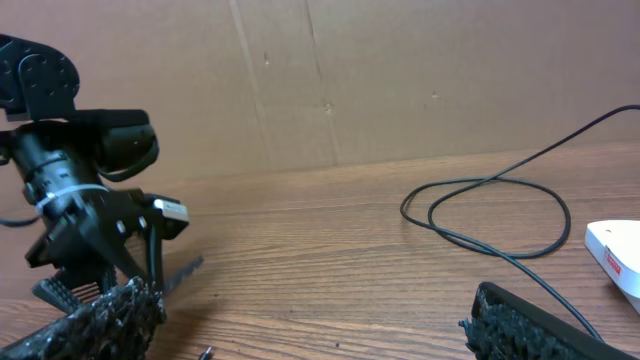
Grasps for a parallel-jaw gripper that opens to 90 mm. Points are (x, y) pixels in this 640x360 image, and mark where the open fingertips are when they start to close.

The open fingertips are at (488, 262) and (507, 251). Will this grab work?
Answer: Yes

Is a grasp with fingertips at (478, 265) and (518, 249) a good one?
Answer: Yes

